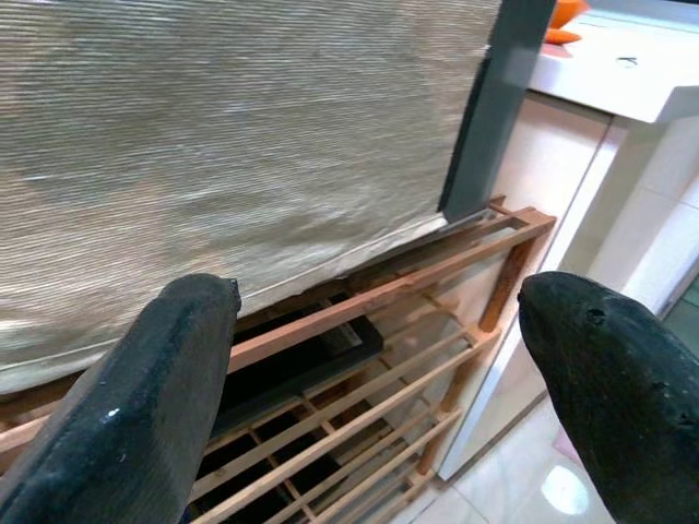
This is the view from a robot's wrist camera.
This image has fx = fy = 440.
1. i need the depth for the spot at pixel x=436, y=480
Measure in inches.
34.4
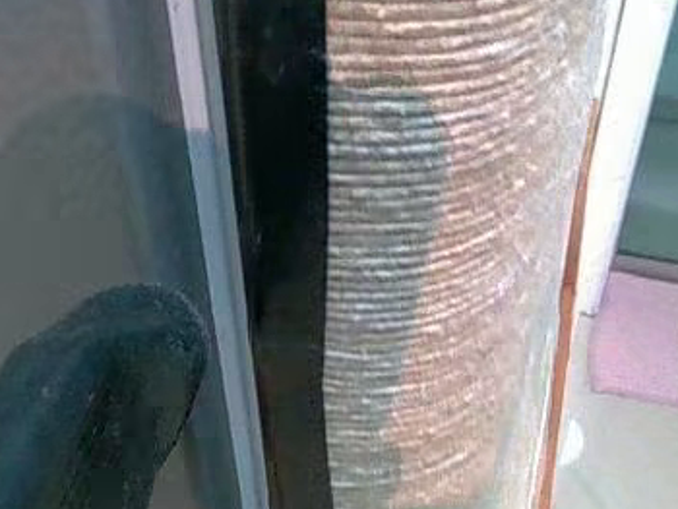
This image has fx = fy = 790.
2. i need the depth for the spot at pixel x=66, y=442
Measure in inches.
2.6
